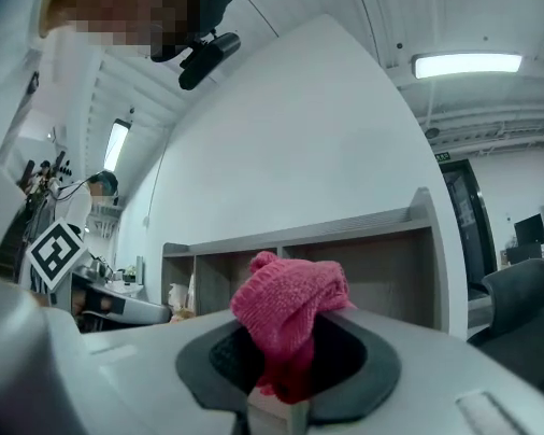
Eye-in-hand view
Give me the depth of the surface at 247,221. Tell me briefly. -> Somewhere near 55.3 cm.
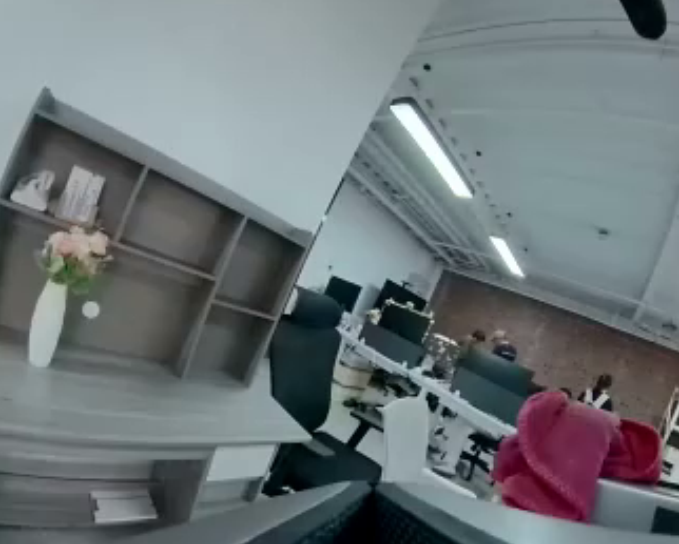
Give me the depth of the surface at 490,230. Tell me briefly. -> Somewhere near 394.0 cm.
